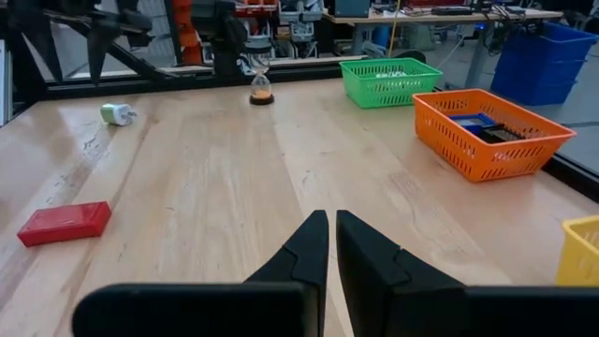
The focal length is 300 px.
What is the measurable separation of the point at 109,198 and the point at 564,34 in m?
3.277

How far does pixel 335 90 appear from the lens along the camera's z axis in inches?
24.16

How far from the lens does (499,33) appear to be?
8.854 feet

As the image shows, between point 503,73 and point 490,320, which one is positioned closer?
point 490,320

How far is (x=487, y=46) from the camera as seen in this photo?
2784 mm

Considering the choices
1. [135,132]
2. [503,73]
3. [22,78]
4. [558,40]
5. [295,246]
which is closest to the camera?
[295,246]

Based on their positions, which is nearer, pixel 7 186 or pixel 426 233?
pixel 426 233

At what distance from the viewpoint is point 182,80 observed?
0.612 meters

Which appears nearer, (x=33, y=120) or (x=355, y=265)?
(x=355, y=265)

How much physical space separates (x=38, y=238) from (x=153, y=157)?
0.157m

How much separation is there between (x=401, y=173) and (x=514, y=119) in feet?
0.548

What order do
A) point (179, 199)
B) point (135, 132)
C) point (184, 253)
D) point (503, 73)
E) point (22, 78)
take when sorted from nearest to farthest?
point (184, 253) → point (179, 199) → point (135, 132) → point (22, 78) → point (503, 73)

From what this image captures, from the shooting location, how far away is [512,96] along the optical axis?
2813 millimetres

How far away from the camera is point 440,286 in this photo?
0.185 feet

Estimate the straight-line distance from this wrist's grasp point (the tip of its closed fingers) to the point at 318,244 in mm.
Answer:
34

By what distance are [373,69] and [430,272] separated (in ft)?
1.915

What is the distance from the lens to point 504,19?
2142 millimetres

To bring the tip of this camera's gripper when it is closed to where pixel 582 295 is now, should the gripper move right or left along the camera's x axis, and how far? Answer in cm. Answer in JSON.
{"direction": "right", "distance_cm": 2.2}

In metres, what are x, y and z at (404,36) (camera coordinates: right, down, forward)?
(1.209, -1.567, 3.577)

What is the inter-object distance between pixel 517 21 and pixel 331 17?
1399 mm

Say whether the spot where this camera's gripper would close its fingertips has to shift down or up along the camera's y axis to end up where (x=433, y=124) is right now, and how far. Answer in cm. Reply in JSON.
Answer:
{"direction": "up", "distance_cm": 7.5}

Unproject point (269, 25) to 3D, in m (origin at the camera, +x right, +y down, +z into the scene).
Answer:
(-0.246, -1.065, 2.245)

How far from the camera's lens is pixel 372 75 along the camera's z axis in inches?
23.55

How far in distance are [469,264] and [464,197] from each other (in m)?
0.093

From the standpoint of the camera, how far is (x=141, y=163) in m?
0.385

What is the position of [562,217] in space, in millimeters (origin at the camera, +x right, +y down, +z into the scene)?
(255, 47, 295)

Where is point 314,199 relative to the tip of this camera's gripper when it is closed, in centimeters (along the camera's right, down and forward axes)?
(0.2, 1.3, 21.4)
